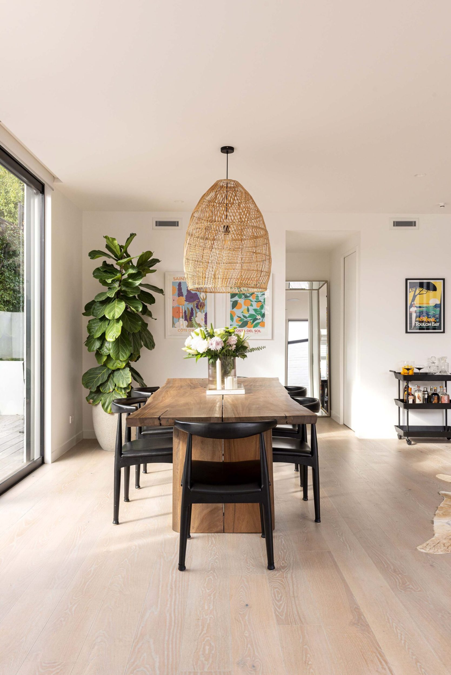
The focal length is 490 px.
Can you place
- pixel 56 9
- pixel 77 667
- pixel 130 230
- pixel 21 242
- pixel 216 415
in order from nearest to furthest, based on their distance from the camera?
pixel 77 667 → pixel 56 9 → pixel 216 415 → pixel 21 242 → pixel 130 230

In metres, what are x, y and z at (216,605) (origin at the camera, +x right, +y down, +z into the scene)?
(-0.04, 1.23, 2.24)

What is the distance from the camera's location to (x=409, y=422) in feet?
19.4

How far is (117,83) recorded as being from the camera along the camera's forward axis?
2.82m

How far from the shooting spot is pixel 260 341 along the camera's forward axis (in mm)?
5895

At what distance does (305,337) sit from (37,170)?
4568mm

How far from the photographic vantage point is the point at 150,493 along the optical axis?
3.84m

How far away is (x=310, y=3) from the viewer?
6.99ft

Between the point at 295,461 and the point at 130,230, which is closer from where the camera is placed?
the point at 295,461

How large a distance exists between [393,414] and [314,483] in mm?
3113

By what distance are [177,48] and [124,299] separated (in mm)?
2972

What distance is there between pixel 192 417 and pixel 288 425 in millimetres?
1733

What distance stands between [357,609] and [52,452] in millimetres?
3438

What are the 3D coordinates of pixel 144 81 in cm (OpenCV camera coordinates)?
(-47, -147, 280)

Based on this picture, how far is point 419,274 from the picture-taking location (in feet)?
19.4

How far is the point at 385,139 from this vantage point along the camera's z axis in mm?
3654

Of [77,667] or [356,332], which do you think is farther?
[356,332]

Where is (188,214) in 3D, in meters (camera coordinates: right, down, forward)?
(-0.44, -1.48, 5.89)

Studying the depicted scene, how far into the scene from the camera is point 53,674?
177 cm

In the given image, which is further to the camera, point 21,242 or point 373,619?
point 21,242

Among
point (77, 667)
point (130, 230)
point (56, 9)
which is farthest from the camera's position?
point (130, 230)

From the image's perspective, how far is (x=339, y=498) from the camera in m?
3.69

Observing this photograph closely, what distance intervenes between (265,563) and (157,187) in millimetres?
3651
